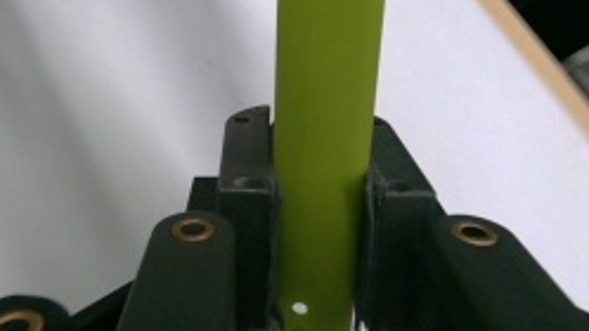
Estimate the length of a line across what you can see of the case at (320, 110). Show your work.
Physical size ≈ 1.4 cm
Edges: (276, 109), (373, 112)
Size in the image = √((373 - 276)² + (112 - 109)²) = 97 px
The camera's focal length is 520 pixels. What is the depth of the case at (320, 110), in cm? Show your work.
Distance = focal length · physical size / size in the image = 520 · 1.4 / 97 = 7.5 cm
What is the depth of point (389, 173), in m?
0.079
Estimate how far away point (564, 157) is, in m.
0.307
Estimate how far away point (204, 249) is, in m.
0.065
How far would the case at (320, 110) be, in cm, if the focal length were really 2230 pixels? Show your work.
Distance = focal length · physical size / size in the image = 2230 · 1.4 / 97 = 32.2 cm
